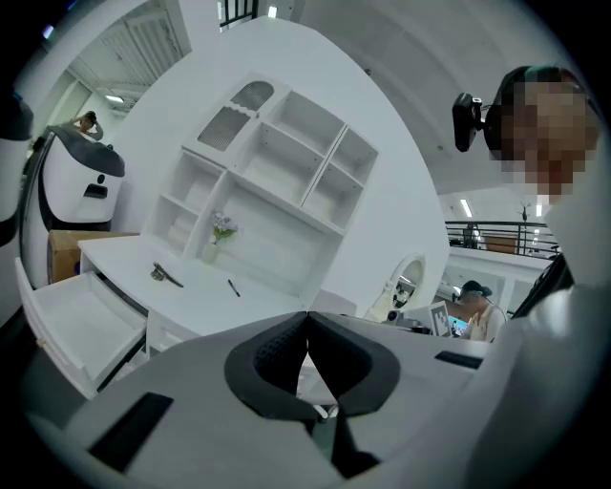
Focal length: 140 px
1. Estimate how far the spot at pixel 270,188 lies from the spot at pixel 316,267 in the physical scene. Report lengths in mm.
Approximately 606mm.
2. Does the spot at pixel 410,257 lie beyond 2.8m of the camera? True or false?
false
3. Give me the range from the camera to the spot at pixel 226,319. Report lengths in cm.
43.4cm from the camera.
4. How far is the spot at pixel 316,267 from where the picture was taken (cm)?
Roughly 93.5cm.
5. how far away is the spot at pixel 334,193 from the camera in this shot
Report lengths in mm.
I'd say 1017mm.
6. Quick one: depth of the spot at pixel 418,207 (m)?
Looks like 1.307m.
